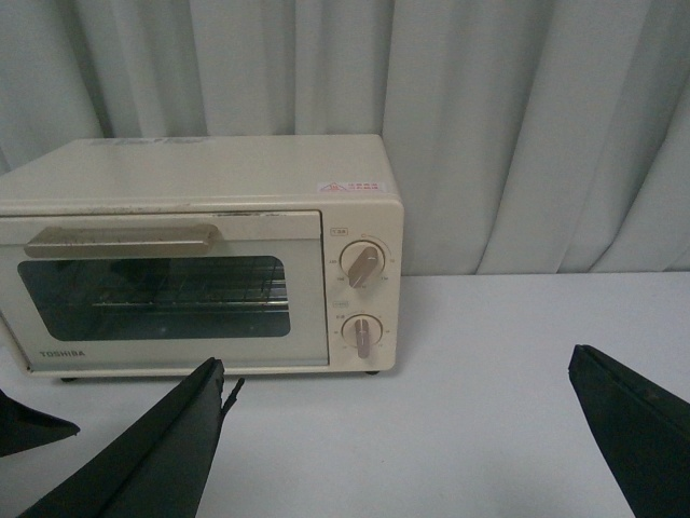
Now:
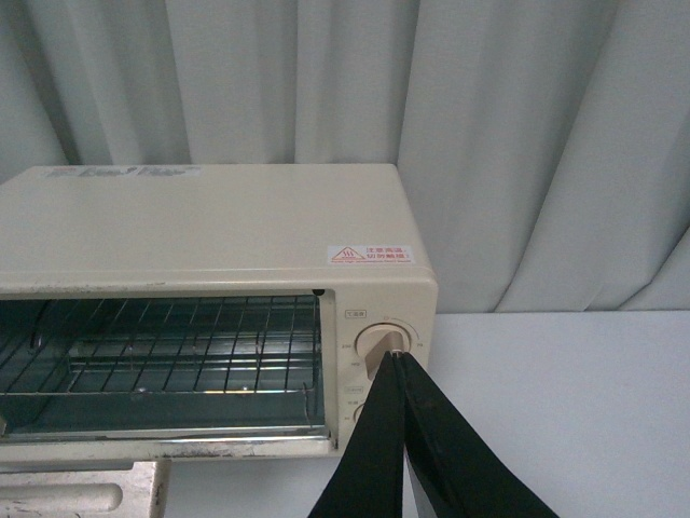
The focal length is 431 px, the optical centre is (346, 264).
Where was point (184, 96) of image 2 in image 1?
[203, 77]
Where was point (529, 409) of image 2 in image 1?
[500, 347]
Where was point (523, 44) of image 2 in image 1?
[483, 30]
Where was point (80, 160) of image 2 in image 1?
[115, 136]
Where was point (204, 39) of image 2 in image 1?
[219, 28]
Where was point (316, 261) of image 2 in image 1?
[308, 191]
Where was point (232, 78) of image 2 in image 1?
[242, 61]
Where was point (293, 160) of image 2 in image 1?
[293, 132]
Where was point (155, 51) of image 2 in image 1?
[179, 40]
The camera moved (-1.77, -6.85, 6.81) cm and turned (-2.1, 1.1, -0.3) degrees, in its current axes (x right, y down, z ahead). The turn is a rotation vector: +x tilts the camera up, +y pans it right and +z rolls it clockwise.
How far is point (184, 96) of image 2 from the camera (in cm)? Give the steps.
Same point in image 1: (203, 77)
Lens distortion: small
With the camera's turn undone = (203, 77) rotated by (2.1, -1.1, 0.3) degrees = (192, 56)
Parallax in y = 56 - 96 = -40 px
Pixels from centre = 56 - 264 = -208 px
Depth = (focal length * move down - pixels from centre * move ahead) / parallax = (431 * (-6.85) - (-208) * 6.81) / (-40) = (-2952.35 - (-1416.48)) / (-40) = -1535.87 / (-40) = 38.4 cm
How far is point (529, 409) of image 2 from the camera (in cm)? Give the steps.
Same point in image 1: (500, 347)
Lens distortion: small
With the camera's turn undone = (500, 347) rotated by (2.1, -1.1, 0.3) degrees = (489, 331)
Parallax in y = 331 - 409 = -78 px
Pixels from centre = 331 - 264 = 67 px
Depth = (focal length * move down - pixels from centre * move ahead) / parallax = (431 * (-6.85) - 67 * 6.81) / (-78) = (-2952.35 - 456.27) / (-78) = -3408.62 / (-78) = 43.7 cm
